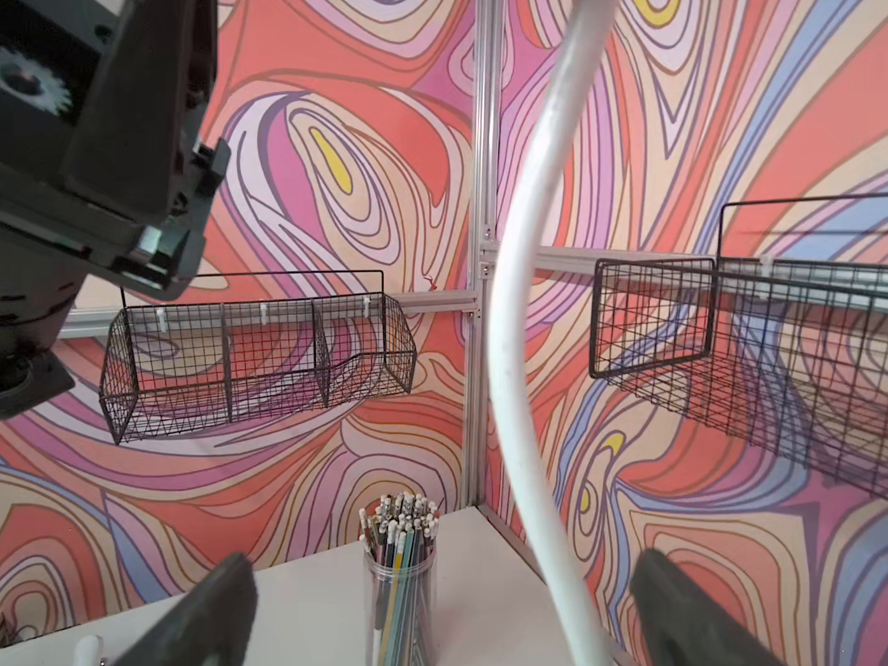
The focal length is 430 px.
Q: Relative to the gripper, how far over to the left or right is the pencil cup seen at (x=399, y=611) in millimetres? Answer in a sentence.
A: Relative to the jaws, the side-to-side position of the pencil cup seen at (x=399, y=611) is 47 mm left.
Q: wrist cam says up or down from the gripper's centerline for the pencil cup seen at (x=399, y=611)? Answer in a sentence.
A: From the wrist cam's viewpoint, getting the tool on the pencil cup seen at (x=399, y=611) means going down.
